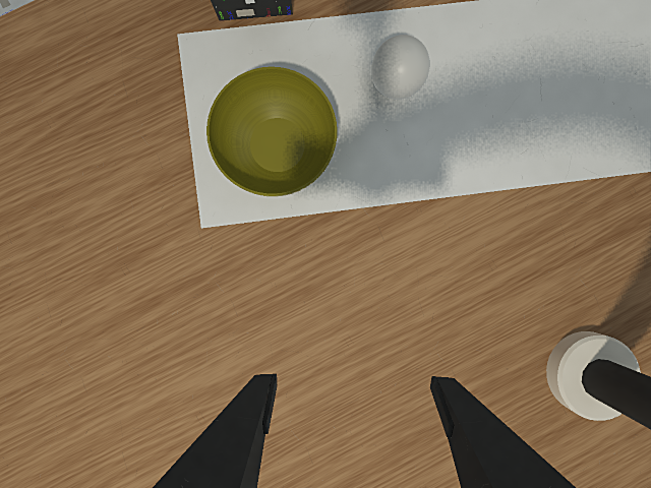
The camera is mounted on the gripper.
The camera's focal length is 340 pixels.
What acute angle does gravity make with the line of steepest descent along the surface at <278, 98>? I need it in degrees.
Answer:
47
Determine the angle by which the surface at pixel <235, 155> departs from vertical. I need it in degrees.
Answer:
47
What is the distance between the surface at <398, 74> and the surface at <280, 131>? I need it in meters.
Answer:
0.134
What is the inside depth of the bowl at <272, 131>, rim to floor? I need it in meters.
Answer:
0.043
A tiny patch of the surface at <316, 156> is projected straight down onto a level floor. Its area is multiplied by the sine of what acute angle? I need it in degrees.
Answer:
46
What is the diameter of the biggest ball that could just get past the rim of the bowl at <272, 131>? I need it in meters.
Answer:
0.122
